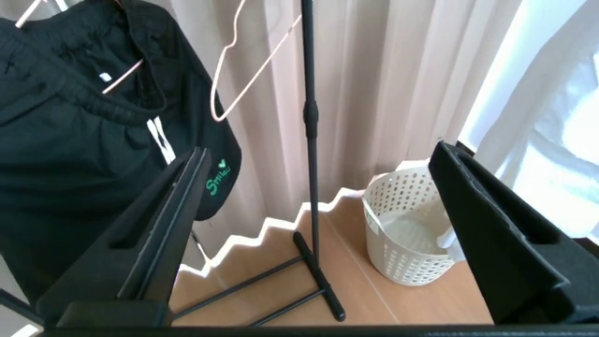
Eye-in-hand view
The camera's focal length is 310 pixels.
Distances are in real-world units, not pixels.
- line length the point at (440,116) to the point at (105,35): 52 inches
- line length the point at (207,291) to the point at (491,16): 59 inches
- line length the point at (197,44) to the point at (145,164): 14 inches
